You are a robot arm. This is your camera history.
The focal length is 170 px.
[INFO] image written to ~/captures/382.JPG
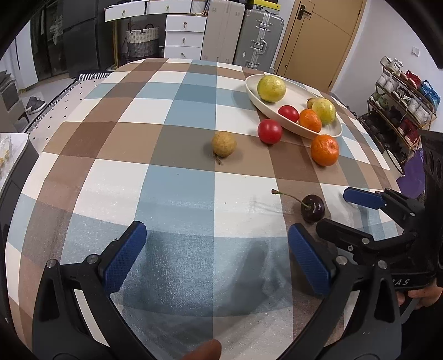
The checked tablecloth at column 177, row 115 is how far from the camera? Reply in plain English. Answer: The depth is 21.1cm.
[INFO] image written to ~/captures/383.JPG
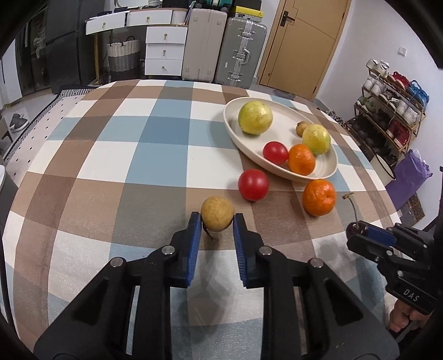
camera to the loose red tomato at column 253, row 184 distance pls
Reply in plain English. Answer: The depth is 15.6cm.
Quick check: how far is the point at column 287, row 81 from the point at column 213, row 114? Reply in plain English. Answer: ~212.2cm
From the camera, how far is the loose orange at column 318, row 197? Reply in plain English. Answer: I'd say 15.4cm.
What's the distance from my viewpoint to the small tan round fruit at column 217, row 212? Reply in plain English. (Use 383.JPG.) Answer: The depth is 11.5cm.
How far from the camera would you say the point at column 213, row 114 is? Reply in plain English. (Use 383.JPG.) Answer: It's roughly 27.1cm from the lens.
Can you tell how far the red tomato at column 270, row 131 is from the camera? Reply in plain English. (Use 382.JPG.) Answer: Its depth is about 18.7cm.
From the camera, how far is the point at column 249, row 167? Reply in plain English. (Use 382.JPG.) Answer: Somewhere near 17.7cm.
